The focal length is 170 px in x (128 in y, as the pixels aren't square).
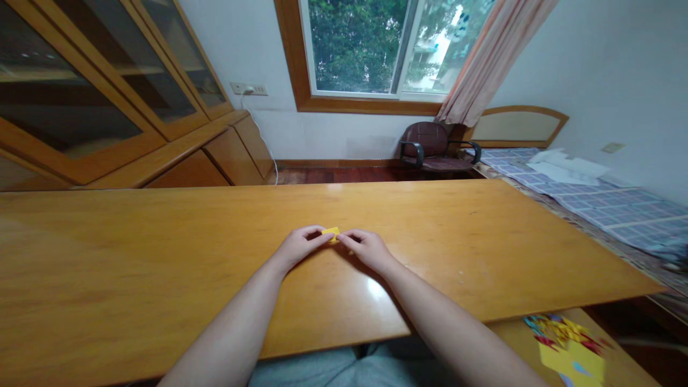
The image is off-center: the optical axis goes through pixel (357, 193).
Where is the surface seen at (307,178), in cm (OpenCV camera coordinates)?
(-52.8, -20.9, 177.9)

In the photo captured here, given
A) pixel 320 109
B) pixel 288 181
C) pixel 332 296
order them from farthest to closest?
pixel 288 181 > pixel 320 109 > pixel 332 296

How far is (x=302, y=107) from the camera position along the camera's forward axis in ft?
4.58

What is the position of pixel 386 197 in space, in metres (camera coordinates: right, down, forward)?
(0.093, 0.019, 0.555)

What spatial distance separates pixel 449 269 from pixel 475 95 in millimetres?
1739

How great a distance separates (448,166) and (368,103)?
972 millimetres

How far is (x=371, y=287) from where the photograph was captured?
32.2 cm

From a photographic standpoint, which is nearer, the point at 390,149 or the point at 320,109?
the point at 320,109

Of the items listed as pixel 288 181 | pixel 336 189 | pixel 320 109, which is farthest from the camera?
pixel 288 181

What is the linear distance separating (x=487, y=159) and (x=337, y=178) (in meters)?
1.44

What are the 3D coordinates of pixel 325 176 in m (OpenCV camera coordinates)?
(-0.352, -0.245, 1.811)

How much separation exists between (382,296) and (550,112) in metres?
2.37

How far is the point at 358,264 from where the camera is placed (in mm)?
367

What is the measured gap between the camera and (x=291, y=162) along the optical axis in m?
1.82

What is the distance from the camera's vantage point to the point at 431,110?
5.027ft

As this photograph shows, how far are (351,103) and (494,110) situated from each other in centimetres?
130.0

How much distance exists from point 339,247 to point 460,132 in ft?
6.19

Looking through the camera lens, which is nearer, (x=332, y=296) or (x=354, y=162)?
(x=332, y=296)

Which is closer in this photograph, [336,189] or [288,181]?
[336,189]

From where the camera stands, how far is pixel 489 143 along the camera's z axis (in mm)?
1737

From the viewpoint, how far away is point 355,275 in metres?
0.34

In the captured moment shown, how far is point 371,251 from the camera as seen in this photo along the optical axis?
1.052 feet

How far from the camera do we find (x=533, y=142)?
5.691ft
